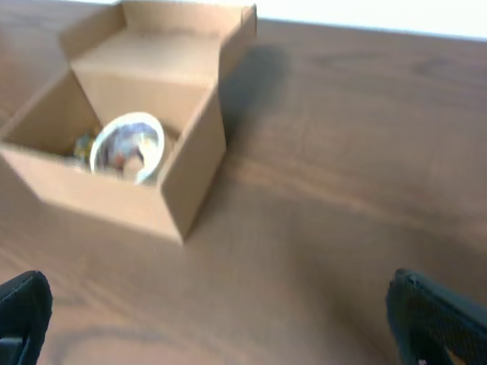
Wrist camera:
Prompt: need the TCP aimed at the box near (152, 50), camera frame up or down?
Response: Up.

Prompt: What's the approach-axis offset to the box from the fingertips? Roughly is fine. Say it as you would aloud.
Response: Thirty-five centimetres.

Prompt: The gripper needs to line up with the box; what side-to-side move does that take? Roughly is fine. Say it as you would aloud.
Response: Left eight centimetres.

